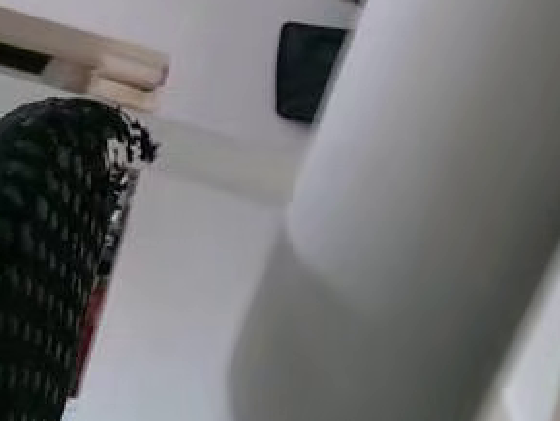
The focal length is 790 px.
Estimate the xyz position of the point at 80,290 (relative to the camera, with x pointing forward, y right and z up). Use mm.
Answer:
(80, -20, -8)

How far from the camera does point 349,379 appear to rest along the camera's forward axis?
71mm

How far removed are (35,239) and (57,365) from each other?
0.49 inches

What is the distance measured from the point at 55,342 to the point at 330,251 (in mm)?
27

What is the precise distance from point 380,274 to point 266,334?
0.041ft

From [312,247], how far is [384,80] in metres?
0.02

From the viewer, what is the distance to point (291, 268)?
0.258ft

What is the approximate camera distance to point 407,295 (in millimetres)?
75

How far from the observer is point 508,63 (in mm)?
71

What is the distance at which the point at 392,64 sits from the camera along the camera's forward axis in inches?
2.87

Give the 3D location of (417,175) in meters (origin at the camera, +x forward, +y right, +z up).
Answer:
(0.073, 0.013, 0.003)

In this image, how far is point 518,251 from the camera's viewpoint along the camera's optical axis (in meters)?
0.08

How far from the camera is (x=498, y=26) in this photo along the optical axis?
0.07 m

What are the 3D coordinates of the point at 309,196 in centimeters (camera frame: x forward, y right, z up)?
(8.2, 0.3, 0.1)

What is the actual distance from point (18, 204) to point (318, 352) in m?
0.03

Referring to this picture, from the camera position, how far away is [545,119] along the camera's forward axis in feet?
0.24

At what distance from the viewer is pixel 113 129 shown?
89mm

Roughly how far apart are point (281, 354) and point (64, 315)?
2.1 centimetres
